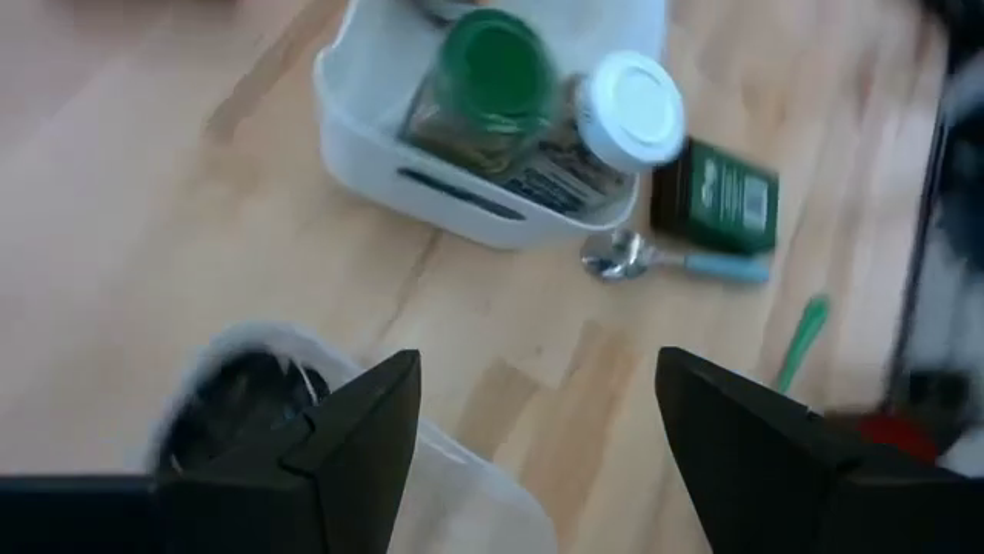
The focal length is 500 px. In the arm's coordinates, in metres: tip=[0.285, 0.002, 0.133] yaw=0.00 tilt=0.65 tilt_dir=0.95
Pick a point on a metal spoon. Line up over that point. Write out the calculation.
Metal spoon: at (620, 254)
Going straight down, the gripper lands at: (394, 366)
Offset right in the picture ≈ 0.131 m
Offset up in the picture ≈ 0.066 m
Picture right, in the arm's axes = (cos(yaw), sin(yaw)) = (cos(0.00), sin(0.00)) = (1.000, 0.000)
Picture up, in the arm's axes = (-sin(yaw), cos(yaw)) = (0.000, 1.000)
Move = offset right * picture right + offset up * picture up = 0.131 * (1.000, 0.000) + 0.066 * (0.000, 1.000) = (0.131, 0.066) m
Target = tip + move = (0.285, 0.002) + (0.131, 0.066) = (0.416, 0.068) m
Distance to move = sqrt(0.131^2 + 0.066^2) = 0.147 m
Lined up already (within 0.02 m)? 0.147 >= 0.02, so no
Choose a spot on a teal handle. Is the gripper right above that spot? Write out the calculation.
Teal handle: at (735, 268)
Going straight down, the gripper lands at: (394, 366)
Offset right in the picture ≈ 0.222 m
Offset up in the picture ≈ 0.064 m
Picture right, in the arm's axes = (cos(yaw), sin(yaw)) = (cos(0.00), sin(0.00)) = (1.000, 0.000)
Picture up, in the arm's axes = (-sin(yaw), cos(yaw)) = (0.000, 1.000)
Move = offset right * picture right + offset up * picture up = 0.222 * (1.000, 0.000) + 0.064 * (0.000, 1.000) = (0.222, 0.064) m
Target = tip + move = (0.285, 0.002) + (0.222, 0.064) = (0.507, 0.066) m
Distance to move = sqrt(0.222^2 + 0.064^2) = 0.231 m
Lined up (within 0.02 m)? 0.231 >= 0.02, so no
